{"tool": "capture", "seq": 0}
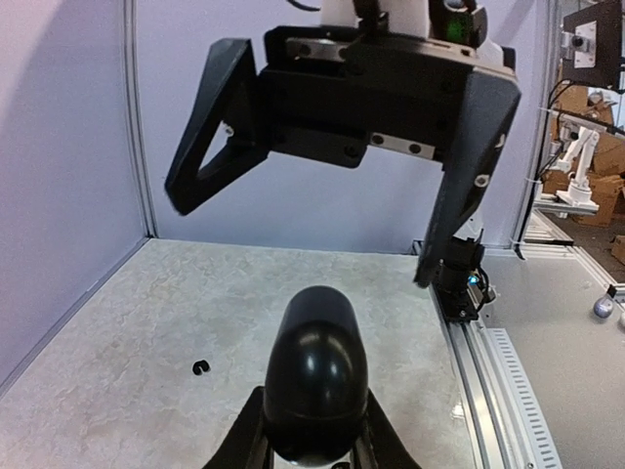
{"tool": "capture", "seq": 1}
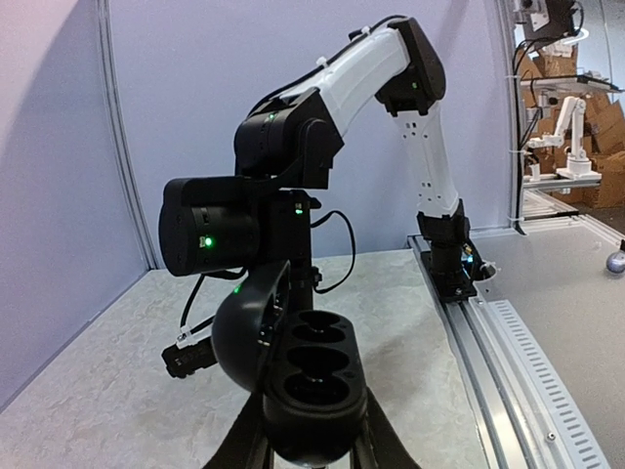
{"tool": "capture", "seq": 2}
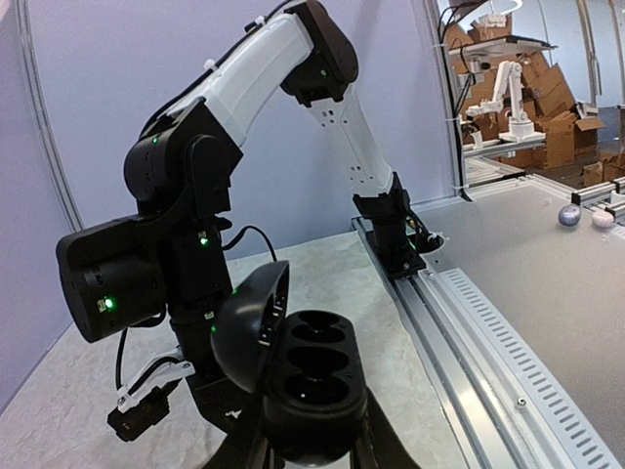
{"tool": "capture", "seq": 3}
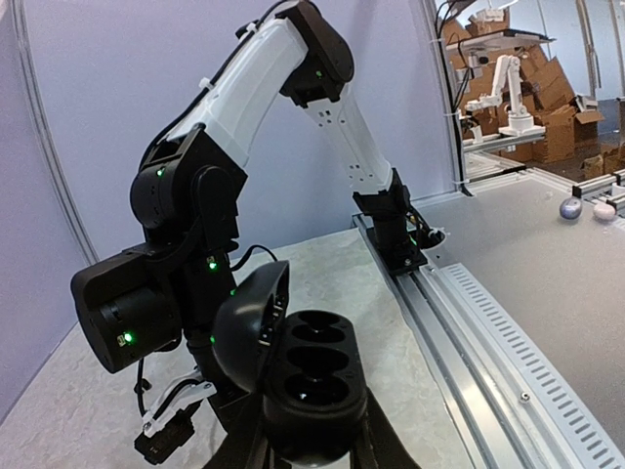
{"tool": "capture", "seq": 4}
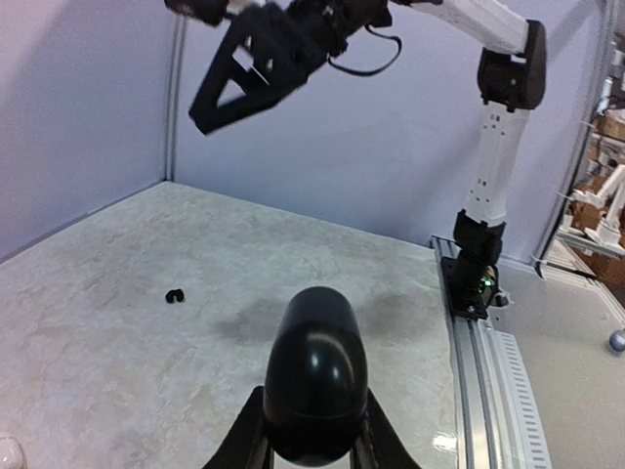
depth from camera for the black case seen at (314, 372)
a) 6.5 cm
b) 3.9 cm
a
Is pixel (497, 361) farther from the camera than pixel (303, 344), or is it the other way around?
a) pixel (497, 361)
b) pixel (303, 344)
a
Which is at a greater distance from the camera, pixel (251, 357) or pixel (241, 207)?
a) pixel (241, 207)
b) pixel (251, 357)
a
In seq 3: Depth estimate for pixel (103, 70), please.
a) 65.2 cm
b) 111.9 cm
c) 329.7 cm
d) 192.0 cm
a
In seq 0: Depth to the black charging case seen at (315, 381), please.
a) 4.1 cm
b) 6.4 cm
b
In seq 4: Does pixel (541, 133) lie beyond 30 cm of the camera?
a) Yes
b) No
a
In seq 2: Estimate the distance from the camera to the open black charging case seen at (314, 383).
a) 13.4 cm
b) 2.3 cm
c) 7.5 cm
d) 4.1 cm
c
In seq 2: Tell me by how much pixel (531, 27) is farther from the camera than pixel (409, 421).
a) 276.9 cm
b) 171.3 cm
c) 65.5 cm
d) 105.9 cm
a
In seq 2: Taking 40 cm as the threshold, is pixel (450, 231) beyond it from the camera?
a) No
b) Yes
b
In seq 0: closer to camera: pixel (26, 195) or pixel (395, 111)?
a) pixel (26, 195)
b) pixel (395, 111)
b
